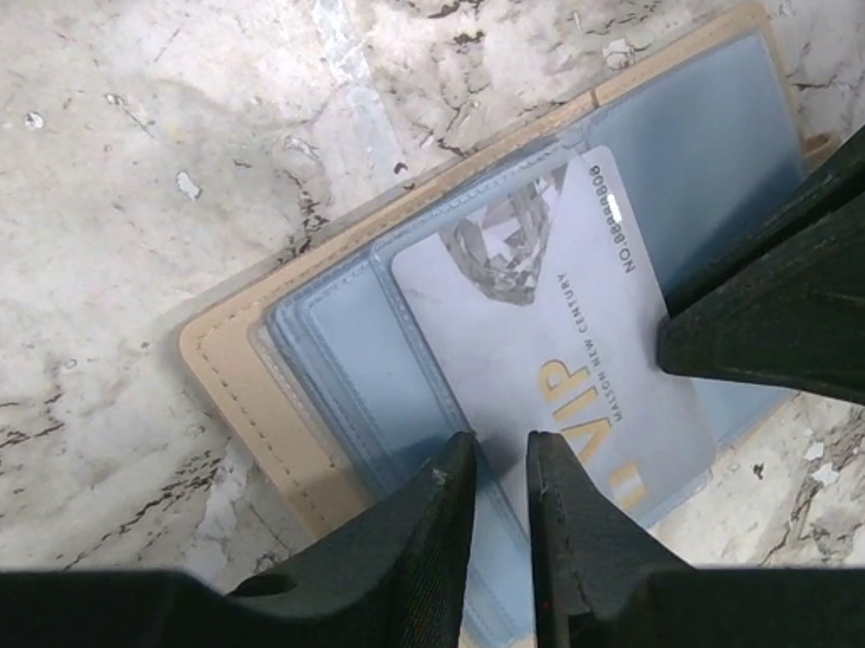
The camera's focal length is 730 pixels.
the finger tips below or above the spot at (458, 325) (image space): below
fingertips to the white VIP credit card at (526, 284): 1.3 inches
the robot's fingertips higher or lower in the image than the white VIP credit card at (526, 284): lower
